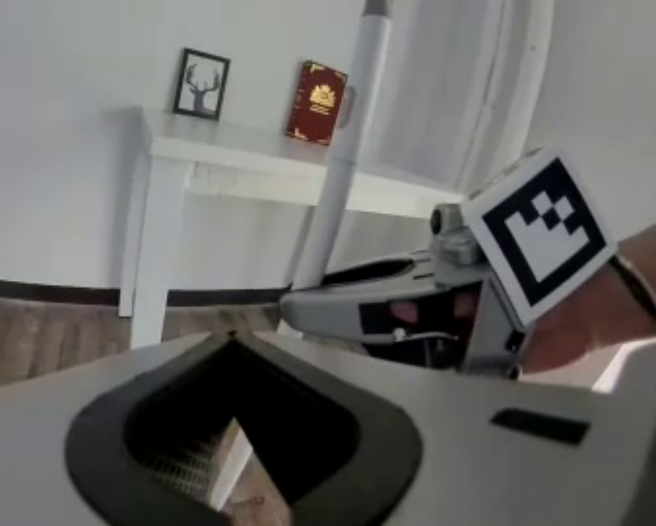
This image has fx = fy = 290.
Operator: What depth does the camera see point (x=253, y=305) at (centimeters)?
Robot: Its depth is about 130.5 cm.
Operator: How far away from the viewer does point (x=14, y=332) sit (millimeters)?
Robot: Close to 596 mm.
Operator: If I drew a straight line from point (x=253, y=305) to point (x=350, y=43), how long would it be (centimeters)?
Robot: approx 115.1 cm
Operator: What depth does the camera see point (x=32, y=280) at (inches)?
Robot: I'd say 26.7 in.
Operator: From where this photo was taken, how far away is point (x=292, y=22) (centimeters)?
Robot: Depth: 75.7 cm.
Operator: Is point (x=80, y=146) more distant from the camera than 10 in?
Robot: Yes
